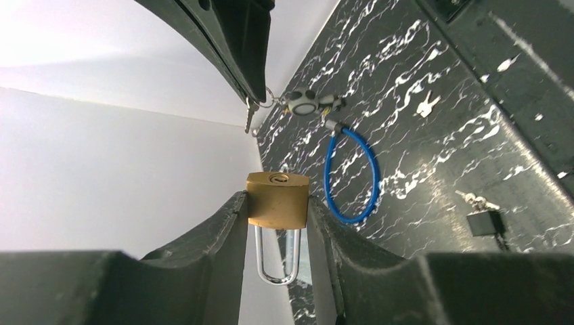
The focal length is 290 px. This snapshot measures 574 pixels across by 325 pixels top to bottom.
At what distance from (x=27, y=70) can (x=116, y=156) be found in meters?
0.326

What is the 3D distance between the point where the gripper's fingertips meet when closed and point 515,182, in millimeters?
398

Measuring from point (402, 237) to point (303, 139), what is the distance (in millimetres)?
418

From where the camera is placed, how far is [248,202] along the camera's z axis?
13.8 centimetres

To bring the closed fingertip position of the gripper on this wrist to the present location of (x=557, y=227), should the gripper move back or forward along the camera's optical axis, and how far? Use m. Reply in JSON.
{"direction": "forward", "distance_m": 0.199}

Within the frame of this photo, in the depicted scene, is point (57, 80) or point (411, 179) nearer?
point (411, 179)

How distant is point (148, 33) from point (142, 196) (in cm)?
45.7

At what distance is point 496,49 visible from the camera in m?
0.425

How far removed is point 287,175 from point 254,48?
0.465 ft

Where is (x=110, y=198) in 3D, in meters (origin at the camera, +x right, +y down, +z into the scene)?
(-0.474, 0.091, 0.805)

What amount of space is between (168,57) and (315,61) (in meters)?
0.435

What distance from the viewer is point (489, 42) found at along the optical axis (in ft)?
1.426

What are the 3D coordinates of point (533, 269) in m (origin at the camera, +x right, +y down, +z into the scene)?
(0.028, 0.012, 0.033)

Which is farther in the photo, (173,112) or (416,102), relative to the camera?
(173,112)

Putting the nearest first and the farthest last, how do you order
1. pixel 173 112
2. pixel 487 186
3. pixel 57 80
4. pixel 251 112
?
pixel 251 112
pixel 487 186
pixel 57 80
pixel 173 112

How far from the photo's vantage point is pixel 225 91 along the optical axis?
102.1 centimetres

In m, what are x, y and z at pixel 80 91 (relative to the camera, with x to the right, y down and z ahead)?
(-0.627, -0.229, 0.901)

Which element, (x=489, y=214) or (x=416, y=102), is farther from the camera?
(x=416, y=102)

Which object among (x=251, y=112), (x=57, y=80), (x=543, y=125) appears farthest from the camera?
(x=57, y=80)

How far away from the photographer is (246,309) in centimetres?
81.2

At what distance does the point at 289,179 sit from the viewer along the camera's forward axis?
13.8 cm

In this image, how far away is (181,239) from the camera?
89 millimetres

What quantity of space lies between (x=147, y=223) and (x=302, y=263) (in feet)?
1.461

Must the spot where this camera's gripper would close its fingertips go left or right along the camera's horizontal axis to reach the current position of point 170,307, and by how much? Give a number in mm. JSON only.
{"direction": "left", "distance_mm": 18}

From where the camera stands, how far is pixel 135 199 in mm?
836

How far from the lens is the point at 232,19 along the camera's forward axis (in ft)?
0.726

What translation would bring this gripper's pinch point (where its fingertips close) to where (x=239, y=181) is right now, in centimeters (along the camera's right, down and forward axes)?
(-14.6, 3.9, 89.5)
